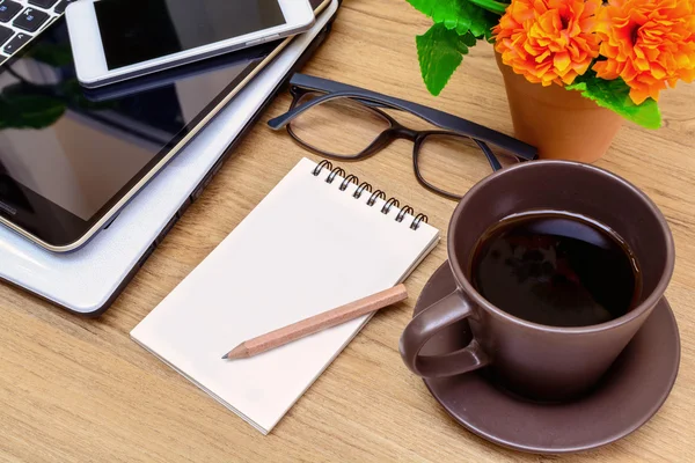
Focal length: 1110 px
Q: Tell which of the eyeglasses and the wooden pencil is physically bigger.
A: The eyeglasses
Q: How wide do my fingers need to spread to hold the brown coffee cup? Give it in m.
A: 0.112 meters
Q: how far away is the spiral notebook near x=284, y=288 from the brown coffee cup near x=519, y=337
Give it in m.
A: 0.143 meters
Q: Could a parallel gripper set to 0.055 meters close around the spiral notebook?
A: No
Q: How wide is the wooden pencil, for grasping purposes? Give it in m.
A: 0.007 meters
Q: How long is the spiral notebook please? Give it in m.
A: 0.139 meters
